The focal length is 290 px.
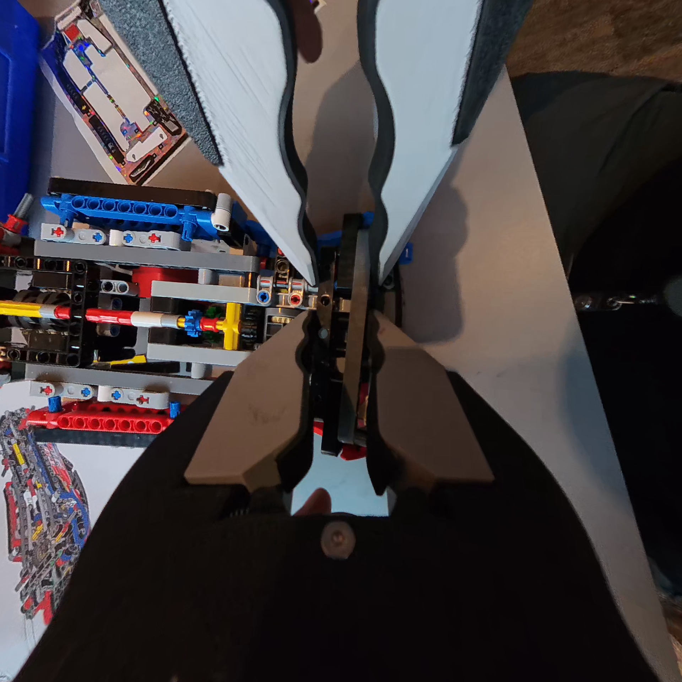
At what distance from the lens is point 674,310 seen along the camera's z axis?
158 millimetres

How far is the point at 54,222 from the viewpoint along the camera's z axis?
9.49 inches

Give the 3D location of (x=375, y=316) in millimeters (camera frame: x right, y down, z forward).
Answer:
(15, -11, 124)

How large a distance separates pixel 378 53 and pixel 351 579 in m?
0.109

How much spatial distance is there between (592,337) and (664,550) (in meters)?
0.170

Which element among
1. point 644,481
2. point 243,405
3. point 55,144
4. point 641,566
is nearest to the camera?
point 243,405

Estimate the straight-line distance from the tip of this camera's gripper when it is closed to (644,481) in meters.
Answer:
0.227

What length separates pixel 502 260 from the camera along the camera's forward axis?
0.178 m

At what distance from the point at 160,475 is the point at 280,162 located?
90 mm

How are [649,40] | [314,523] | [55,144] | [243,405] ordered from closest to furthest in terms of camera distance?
[314,523] → [243,405] → [55,144] → [649,40]

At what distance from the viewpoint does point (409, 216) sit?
102 mm

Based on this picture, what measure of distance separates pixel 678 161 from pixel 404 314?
25.5cm

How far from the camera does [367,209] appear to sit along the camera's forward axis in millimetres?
193

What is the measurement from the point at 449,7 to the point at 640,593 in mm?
284

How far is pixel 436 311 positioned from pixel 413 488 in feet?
0.466

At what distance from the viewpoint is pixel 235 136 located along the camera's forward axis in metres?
0.081

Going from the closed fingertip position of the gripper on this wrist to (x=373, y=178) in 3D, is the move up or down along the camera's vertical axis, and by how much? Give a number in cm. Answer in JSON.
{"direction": "up", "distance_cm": 4.2}

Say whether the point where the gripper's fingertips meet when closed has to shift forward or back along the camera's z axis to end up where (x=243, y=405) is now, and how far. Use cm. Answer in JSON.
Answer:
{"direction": "back", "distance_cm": 7.1}

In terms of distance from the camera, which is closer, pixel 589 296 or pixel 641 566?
pixel 641 566

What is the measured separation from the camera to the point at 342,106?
0.196 m

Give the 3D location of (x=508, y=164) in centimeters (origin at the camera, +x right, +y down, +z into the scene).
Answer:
(10.4, -10.9, 17.7)

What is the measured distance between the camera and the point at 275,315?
0.147 m

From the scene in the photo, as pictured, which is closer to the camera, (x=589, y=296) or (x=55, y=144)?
(x=589, y=296)

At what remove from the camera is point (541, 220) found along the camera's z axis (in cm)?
17.4

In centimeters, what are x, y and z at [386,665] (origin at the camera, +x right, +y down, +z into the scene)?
(0.6, 4.3, 3.8)

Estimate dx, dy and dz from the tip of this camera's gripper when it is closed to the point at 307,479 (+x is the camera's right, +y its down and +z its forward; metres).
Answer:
(-0.023, 0.113, 0.050)
